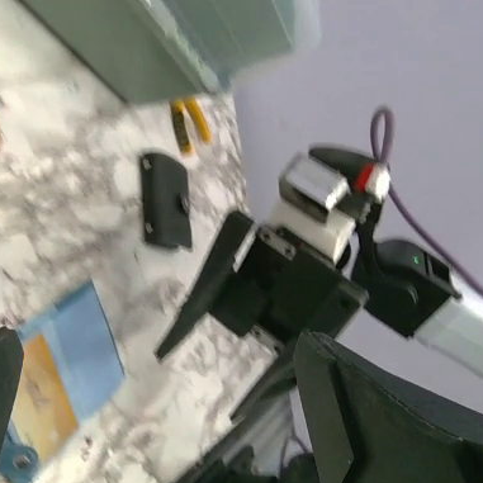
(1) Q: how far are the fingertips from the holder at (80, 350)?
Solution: approx. 11.6 inches
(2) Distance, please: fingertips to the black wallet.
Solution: approx. 16.7 inches
